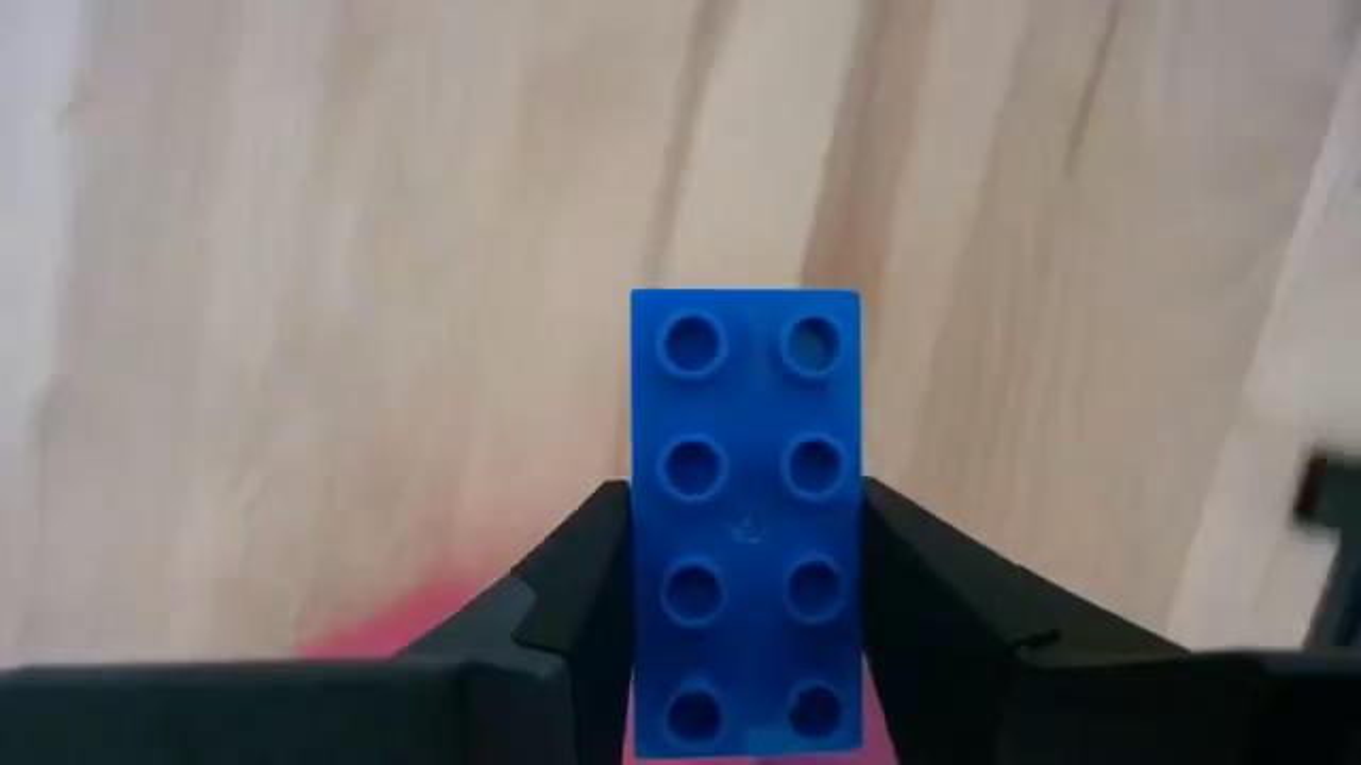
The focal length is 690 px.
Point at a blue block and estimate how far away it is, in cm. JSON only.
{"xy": [745, 351], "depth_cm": 9.0}
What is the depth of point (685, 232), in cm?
20.7
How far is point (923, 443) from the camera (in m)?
0.214
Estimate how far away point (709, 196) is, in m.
0.205
